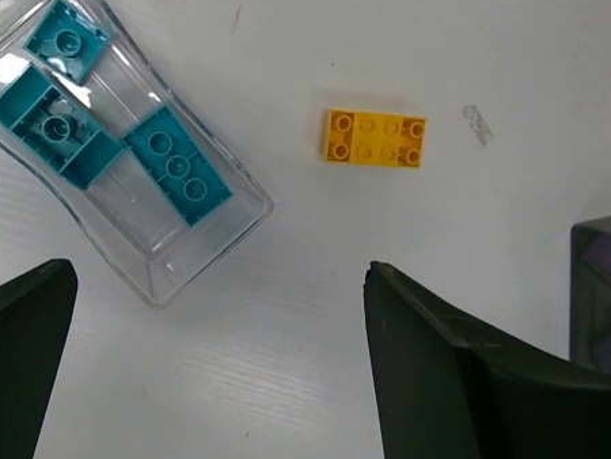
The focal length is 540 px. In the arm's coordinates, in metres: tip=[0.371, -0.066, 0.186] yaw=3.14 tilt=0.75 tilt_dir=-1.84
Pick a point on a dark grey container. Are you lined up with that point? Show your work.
Dark grey container: at (610, 251)
Where the gripper would land if it went straight down: (152, 196)
Offset right in the image ≈ 0.312 m
Offset up in the image ≈ -0.044 m
Image right, in the arm's axes = (cos(yaw), sin(yaw)) = (cos(3.14), sin(3.14)) = (-1.000, 0.002)
Image up, in the arm's axes = (-sin(yaw), cos(yaw)) = (-0.002, -1.000)
Move = offset right · image right + offset up · image up = 0.312 · (-1.000, 0.002) + (-0.044) · (-0.002, -1.000) = (-0.312, 0.045) m
Goal = tip + move = (0.371, -0.066) + (-0.312, 0.045) = (0.059, -0.021) m
Length of the move = √((-0.312)² + 0.045²) = 0.315 m
Lined up (within 0.02 m)? 0.315 ≥ 0.02, so no
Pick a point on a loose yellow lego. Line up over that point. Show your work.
Loose yellow lego: at (376, 136)
Where the gripper would land if it went straight down: (152, 196)
Offset right in the image ≈ 0.132 m
Offset up in the image ≈ 0.036 m
Image right, in the arm's axes = (cos(yaw), sin(yaw)) = (cos(3.14), sin(3.14)) = (-1.000, 0.002)
Image up, in the arm's axes = (-sin(yaw), cos(yaw)) = (-0.002, -1.000)
Move = offset right · image right + offset up · image up = 0.132 · (-1.000, 0.002) + 0.036 · (-0.002, -1.000) = (-0.132, -0.036) m
Goal = tip + move = (0.371, -0.066) + (-0.132, -0.036) = (0.239, -0.102) m
Length of the move = √((-0.132)² + (-0.036)²) = 0.137 m
Lined up before the move (within 0.02 m)? 0.137 ≥ 0.02, so no
